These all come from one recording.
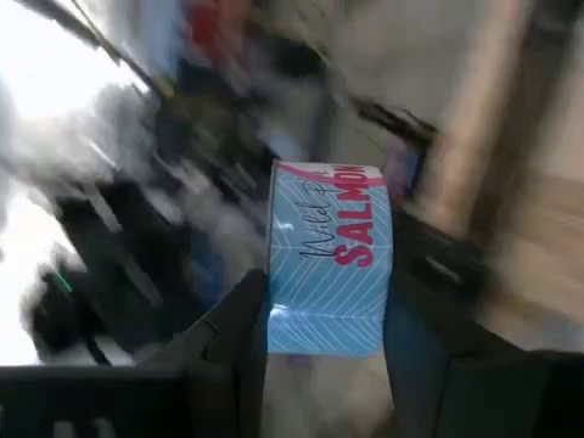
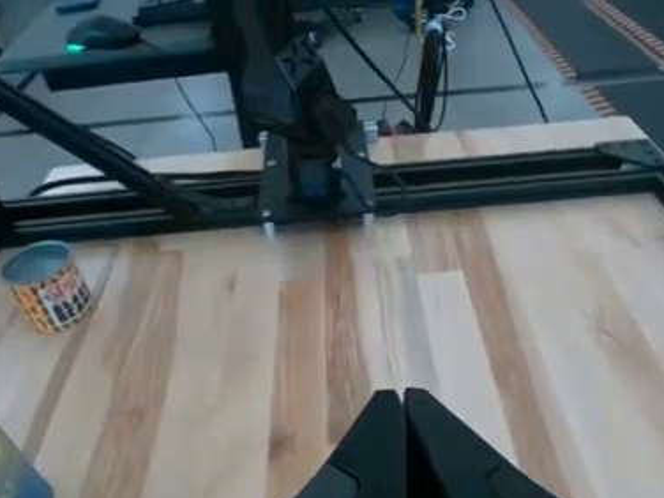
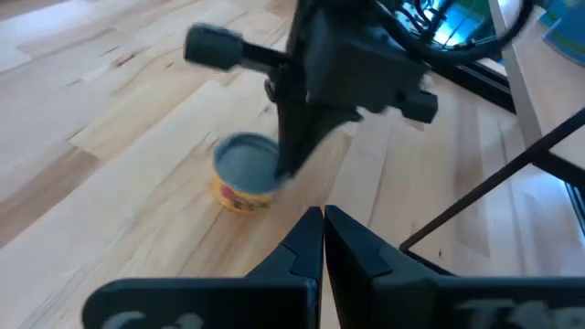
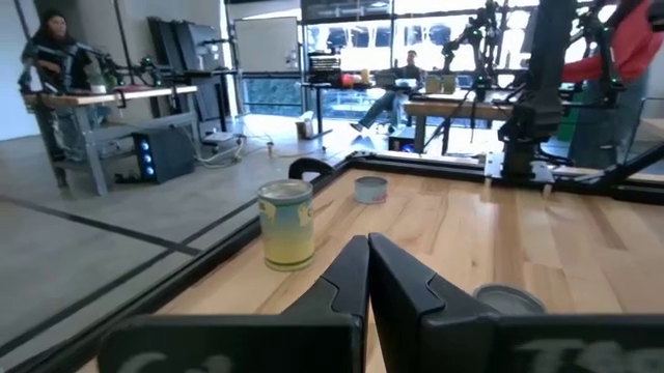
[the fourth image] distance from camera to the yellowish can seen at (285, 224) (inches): 16
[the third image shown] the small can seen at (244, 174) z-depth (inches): 9
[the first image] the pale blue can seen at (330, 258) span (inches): 2
